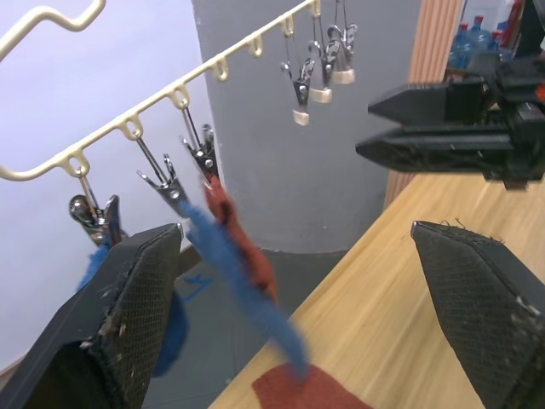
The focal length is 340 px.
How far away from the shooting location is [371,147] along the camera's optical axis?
17.0cm

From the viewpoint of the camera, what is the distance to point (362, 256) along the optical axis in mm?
396

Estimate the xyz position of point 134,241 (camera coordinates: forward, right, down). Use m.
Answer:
(0.082, -0.034, 0.010)

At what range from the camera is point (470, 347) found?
0.248 ft

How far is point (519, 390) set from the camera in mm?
63

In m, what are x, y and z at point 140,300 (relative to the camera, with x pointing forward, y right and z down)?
(0.071, -0.028, 0.021)

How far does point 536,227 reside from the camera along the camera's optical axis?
42.2 cm

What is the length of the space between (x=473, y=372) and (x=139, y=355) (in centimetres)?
7.4

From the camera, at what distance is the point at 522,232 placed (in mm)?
418

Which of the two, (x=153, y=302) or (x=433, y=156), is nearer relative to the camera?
(x=153, y=302)

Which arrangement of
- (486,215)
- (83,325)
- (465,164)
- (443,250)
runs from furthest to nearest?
1. (486,215)
2. (465,164)
3. (443,250)
4. (83,325)

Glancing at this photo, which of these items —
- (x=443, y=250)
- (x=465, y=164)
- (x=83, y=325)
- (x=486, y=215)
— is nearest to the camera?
(x=83, y=325)

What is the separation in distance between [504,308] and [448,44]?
0.46m

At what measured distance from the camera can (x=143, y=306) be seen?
72 millimetres

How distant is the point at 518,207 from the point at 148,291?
20.72 inches

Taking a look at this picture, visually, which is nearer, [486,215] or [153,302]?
[153,302]

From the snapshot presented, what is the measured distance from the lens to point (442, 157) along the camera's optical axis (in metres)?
0.16

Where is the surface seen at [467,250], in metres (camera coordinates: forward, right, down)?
(0.078, 0.046, 0.011)

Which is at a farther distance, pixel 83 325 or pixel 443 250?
pixel 443 250

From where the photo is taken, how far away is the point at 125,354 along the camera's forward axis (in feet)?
0.21

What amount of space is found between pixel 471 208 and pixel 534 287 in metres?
0.45
